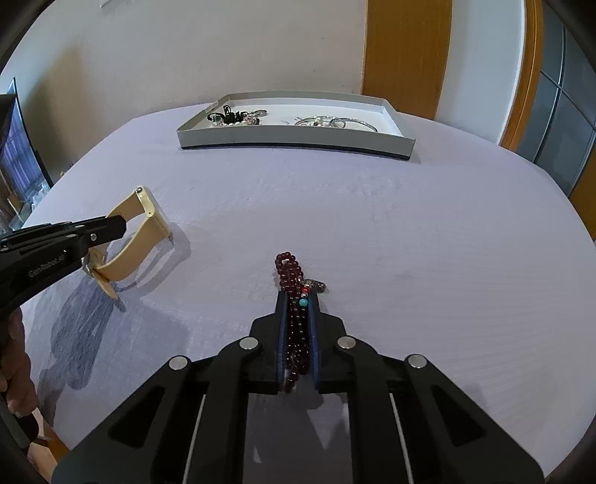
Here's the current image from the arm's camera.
- How far would I have to move to get from pixel (285, 92) to pixel (413, 191) in a straight line in meters? Answer in a sentence.
- The Euclidean distance from pixel (285, 92) to pixel (413, 191) measures 0.308m.
- How far would I have to move to get from pixel (190, 162) to pixel (127, 266) in a straight line in meters? Answer in a sentence.
- The Euclidean distance from pixel (190, 162) to pixel (127, 266) measures 0.170m.
- How far would I have to move to get from pixel (388, 202) to pixel (251, 271) in a straight line in meters? Answer in a sentence.
- The Euclidean distance from pixel (388, 202) to pixel (251, 271) measures 0.129m.
- Pixel (413, 191) or pixel (285, 92), which one's closer? Answer in a sentence.
- The nearer to the camera, of pixel (285, 92) and pixel (413, 191), is pixel (413, 191).
- What's the camera-distance offset of pixel (388, 202) beyond pixel (400, 358) in meters? Answer in a sentence.
- Pixel (388, 202) sits deeper in the scene than pixel (400, 358), by 0.082m.
- Is pixel (251, 271) more distant from the camera than 0.09m? Write 1 for yes and 0 for no.
- 1
- Estimate the distance from the camera to pixel (127, 266). Measure in meters. Answer in a sentence.
- Seen from the camera, pixel (127, 266) lies at a depth of 0.113m.
- What distance separates pixel (190, 162) from the camera in meters? Answer in a sentence.
- Pixel (190, 162) has a depth from the camera of 0.240m.
